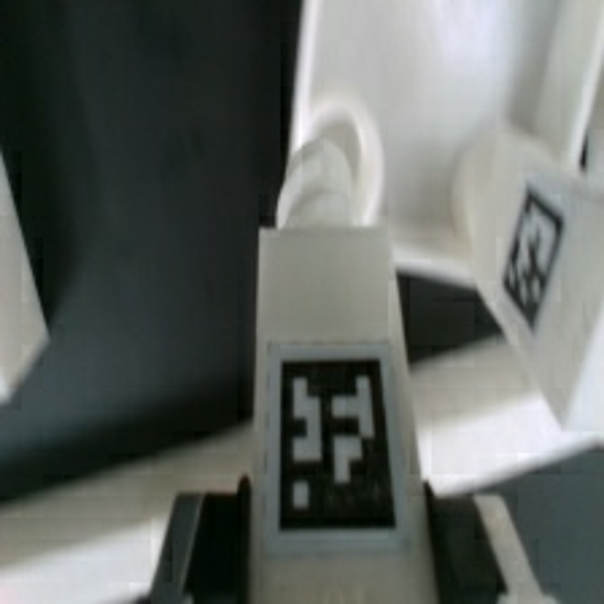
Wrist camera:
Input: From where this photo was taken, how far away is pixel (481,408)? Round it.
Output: 7 in
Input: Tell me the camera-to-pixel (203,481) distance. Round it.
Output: 7 in
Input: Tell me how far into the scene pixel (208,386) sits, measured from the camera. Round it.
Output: 8 in
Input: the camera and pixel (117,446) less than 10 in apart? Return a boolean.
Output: true
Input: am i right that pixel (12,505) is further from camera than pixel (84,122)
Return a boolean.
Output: true
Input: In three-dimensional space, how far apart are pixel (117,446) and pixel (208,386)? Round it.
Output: 2 in
